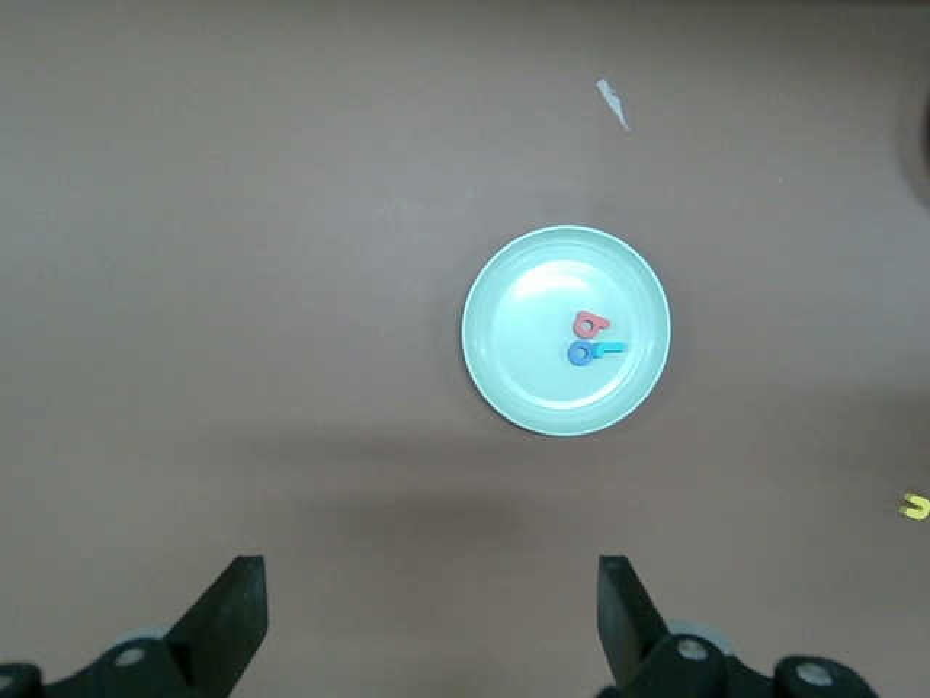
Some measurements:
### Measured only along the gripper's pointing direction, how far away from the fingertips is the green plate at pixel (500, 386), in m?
About 0.383 m along the axis.

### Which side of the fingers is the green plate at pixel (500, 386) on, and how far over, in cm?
Maybe 4.0 cm to the right.

